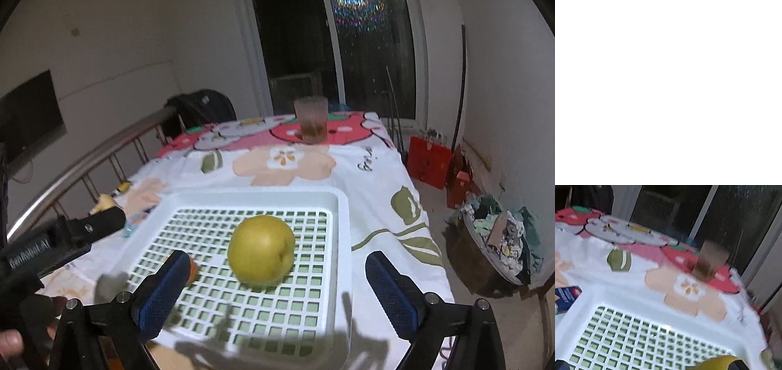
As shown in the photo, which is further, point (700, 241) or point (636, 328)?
point (700, 241)

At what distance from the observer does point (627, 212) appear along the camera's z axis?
2.021 metres

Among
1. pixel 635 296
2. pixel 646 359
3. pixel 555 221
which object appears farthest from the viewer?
pixel 555 221

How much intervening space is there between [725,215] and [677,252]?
144.2 cm

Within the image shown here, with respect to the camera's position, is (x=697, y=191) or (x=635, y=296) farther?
(x=697, y=191)

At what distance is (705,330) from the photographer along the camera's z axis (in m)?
0.328

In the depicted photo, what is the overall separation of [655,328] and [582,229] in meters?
0.442

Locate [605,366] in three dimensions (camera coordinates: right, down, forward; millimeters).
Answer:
(-77, 108, 204)

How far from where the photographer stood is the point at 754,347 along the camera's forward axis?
39.6 cm

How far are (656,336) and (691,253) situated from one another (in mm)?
526

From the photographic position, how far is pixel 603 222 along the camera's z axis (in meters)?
0.696

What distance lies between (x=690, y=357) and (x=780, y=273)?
2.043m

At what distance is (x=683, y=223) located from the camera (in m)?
2.054

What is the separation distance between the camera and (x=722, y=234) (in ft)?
6.510

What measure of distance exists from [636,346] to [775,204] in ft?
6.935

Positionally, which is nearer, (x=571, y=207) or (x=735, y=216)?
(x=571, y=207)

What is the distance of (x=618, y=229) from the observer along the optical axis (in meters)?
0.685

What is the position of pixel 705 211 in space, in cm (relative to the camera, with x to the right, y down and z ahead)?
(39.9, -70.4, 190.1)

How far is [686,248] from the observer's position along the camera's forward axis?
807 millimetres

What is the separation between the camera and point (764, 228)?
1.859 meters

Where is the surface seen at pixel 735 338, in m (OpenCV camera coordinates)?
(0.132, 0.113, 0.336)

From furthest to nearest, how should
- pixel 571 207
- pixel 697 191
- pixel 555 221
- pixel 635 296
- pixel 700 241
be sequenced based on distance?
1. pixel 700 241
2. pixel 697 191
3. pixel 571 207
4. pixel 555 221
5. pixel 635 296

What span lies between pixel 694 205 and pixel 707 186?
0.860 ft
